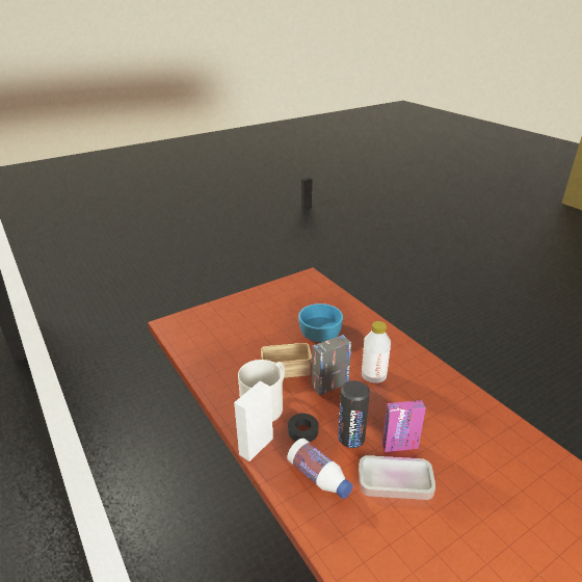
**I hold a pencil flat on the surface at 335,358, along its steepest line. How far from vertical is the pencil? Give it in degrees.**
0

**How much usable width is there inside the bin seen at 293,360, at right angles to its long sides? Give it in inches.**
2.3

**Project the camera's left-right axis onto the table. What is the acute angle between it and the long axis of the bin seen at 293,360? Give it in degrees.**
7

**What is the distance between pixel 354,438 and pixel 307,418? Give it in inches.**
4.4

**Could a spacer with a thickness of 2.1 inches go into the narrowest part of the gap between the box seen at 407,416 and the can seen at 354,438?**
no

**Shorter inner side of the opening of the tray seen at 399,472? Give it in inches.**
2.4

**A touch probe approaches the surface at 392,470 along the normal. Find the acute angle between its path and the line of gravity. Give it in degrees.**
1

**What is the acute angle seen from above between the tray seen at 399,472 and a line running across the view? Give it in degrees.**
5

